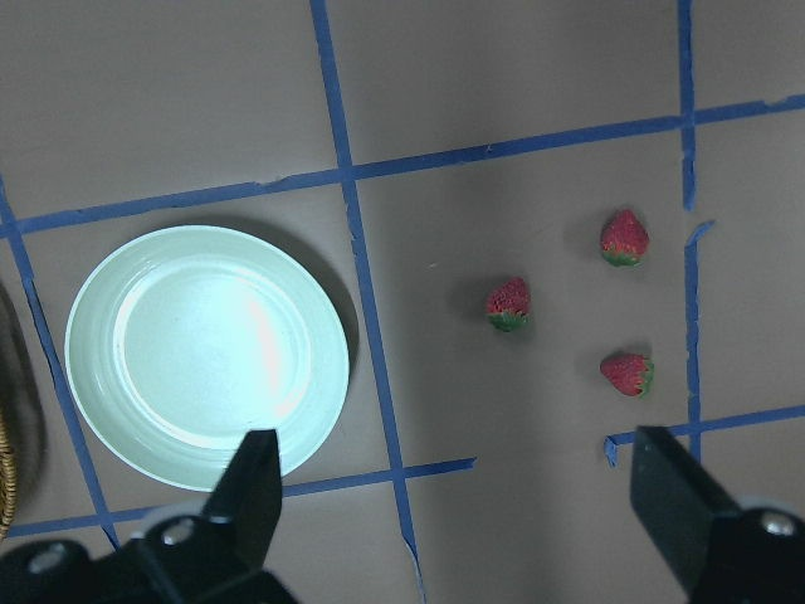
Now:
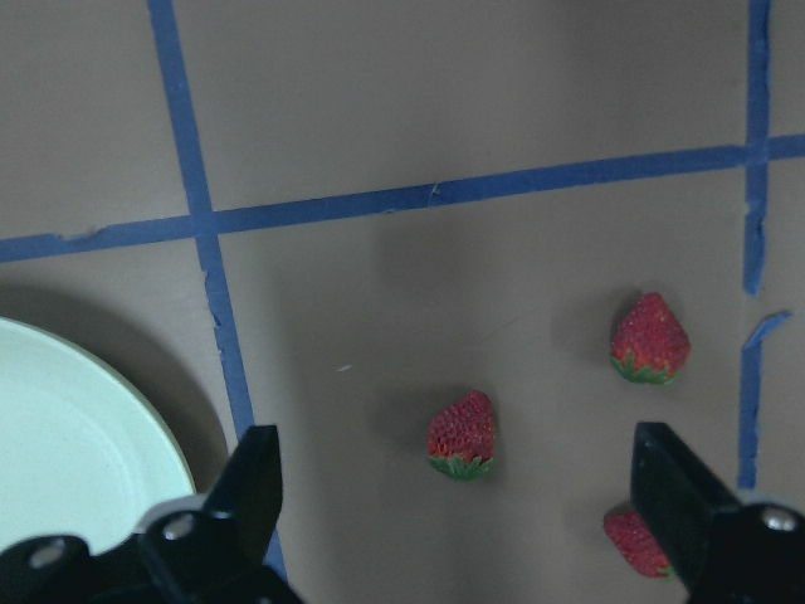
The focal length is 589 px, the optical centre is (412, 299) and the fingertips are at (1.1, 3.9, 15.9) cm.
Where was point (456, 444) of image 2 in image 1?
[506, 304]
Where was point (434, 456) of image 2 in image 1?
[492, 312]
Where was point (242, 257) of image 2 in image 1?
[369, 195]
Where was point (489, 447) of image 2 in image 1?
[526, 308]
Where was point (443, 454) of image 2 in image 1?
[498, 311]
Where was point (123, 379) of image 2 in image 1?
[303, 270]
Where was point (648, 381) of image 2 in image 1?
[624, 264]
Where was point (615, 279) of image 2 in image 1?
[602, 203]
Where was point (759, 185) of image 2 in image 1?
[689, 140]
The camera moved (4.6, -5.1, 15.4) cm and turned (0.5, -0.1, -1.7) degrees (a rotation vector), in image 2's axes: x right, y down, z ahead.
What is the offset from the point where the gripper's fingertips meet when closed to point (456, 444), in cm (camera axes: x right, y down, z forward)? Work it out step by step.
Match in image 1: (506, 304)
Lens distortion: small
With the camera's turn undone = (506, 304) rotated by (-0.5, 0.1, 1.7) degrees = (507, 312)
Shift in y = 312 - 444 = -132 px
Pixels from centre = 312 - 299 = 13 px
Depth = (focal length × move down - pixels from centre × move ahead) / shift = (589 × (-5.1) - 13 × 15.4) / (-132) = (-3003.9 - 200.2) / (-132) = -3204.1 / (-132) = 24.3 cm
Right of the camera = (x - centre x) × depth / focal length = (456 - 412) × 24.3 / 589 = 1.8 cm
Down from the camera = (y - centre y) × depth / focal length = (444 - 299) × 24.3 / 589 = 6.0 cm
Offset = (right, down, depth) - fingertips = (1.8, 6.0, 24.3) - (1.1, 3.9, 15.9) = (0.7, 2.1, 8.4) cm
Would the fingertips close on that exact spot? no
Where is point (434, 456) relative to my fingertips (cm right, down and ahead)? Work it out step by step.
Match in image 1: (492, 312)
Lens distortion: small
With the camera's turn undone = (492, 312) rotated by (-0.5, 0.1, 1.7) degrees = (493, 320)
Shift in y = 320 - 456 = -136 px
Pixels from centre = 320 - 299 = 21 px
Depth = (focal length × move down - pixels from centre × move ahead) / shift = (589 × (-5.1) - 21 × 15.4) / (-136) = (-3003.9 - 323.4) / (-136) = -3327.3 / (-136) = 24.5 cm
Right of the camera = (x - centre x) × depth / focal length = (434 - 412) × 24.5 / 589 = 0.9 cm
Down from the camera = (y - centre y) × depth / focal length = (456 - 299) × 24.5 / 589 = 6.5 cm
Offset = (right, down, depth) - fingertips = (0.9, 6.5, 24.5) - (1.1, 3.9, 15.9) = (-0.2, 2.6, 8.6) cm
Would the fingertips close on that exact spot? no
